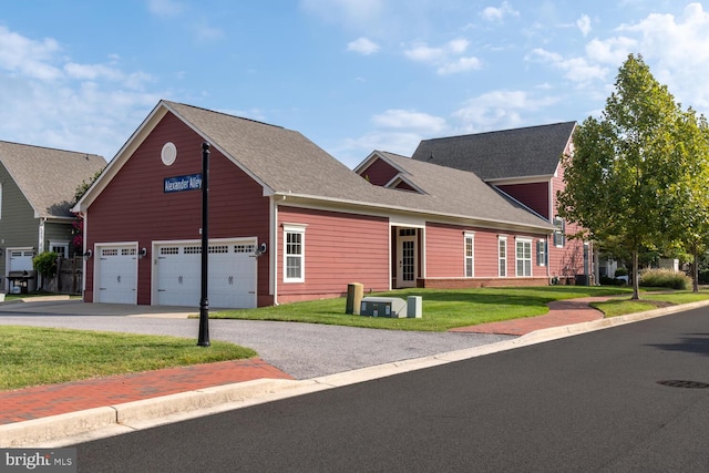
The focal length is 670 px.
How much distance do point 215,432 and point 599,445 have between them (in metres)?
3.72

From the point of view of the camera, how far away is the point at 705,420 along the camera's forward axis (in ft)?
23.5

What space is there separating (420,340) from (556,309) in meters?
9.37

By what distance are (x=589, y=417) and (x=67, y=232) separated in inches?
1449

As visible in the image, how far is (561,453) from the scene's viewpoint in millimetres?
5941

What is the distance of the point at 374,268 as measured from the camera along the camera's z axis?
86.5 ft

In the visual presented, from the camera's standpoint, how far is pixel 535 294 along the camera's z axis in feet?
88.2

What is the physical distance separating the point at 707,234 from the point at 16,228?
37114mm

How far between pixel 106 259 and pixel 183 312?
25.0 feet

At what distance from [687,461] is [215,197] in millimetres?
19719

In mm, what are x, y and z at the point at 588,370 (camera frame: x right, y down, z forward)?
(3645, 2085, 10469)

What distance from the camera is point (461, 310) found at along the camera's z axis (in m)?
19.6

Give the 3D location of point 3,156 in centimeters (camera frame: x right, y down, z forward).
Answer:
(-2045, -465, 3925)

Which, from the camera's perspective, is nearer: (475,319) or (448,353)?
(448,353)

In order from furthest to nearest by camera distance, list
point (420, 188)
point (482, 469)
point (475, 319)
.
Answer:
point (420, 188) → point (475, 319) → point (482, 469)

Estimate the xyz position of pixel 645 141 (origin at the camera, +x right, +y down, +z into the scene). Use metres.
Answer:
(10.55, -3.46, 24.41)

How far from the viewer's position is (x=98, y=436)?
669 cm

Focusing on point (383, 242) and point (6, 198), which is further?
point (6, 198)

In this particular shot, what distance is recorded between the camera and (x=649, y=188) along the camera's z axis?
76.7 feet

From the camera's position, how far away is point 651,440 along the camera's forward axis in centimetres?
635

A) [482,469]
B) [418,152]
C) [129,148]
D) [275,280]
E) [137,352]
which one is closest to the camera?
[482,469]

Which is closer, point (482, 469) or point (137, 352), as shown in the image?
point (482, 469)

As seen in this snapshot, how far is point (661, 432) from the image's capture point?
6.65 meters
